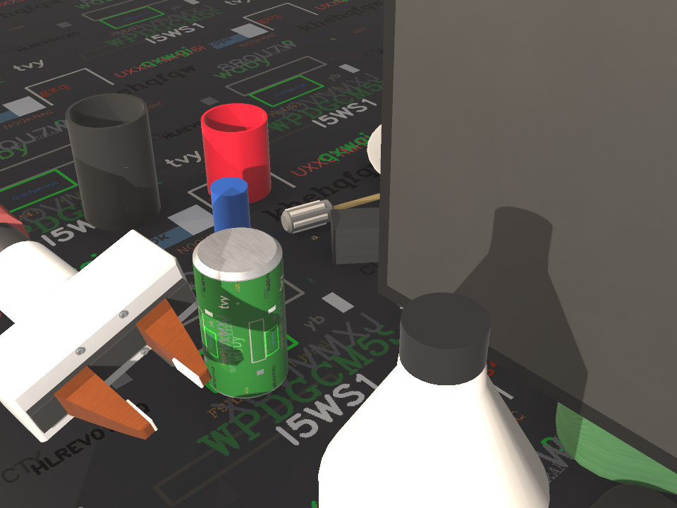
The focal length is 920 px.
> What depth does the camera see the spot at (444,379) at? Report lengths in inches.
Approx. 11.9 inches.
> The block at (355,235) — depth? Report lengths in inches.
Approx. 33.4 inches.
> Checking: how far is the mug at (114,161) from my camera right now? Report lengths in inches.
Approx. 34.3 inches.
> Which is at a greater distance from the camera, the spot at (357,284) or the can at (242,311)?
The spot at (357,284).
